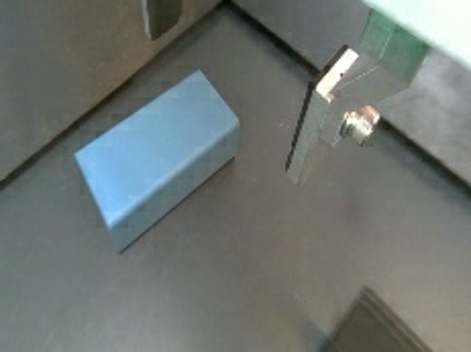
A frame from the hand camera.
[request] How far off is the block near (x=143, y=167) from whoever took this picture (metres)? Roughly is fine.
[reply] 0.20 m.
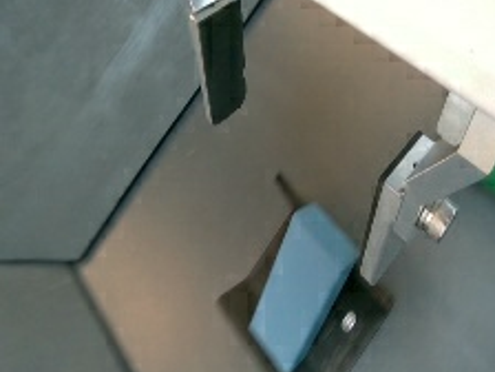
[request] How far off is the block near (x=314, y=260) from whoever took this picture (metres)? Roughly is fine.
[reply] 0.26 m.
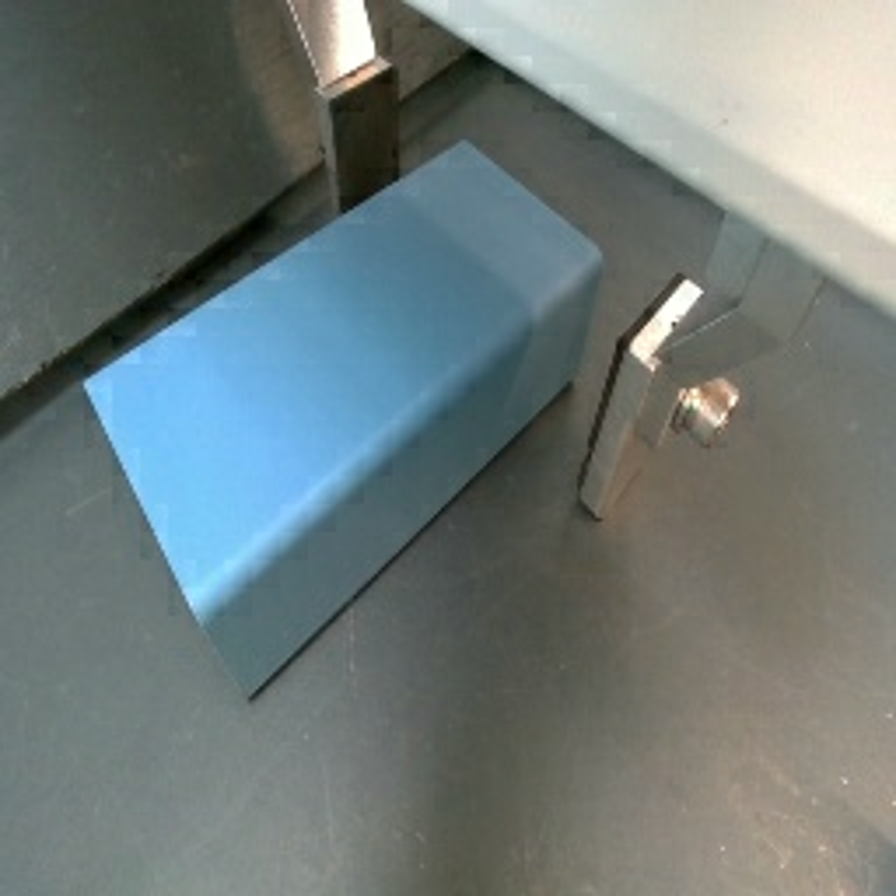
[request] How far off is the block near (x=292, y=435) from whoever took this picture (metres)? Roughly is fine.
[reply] 0.10 m.
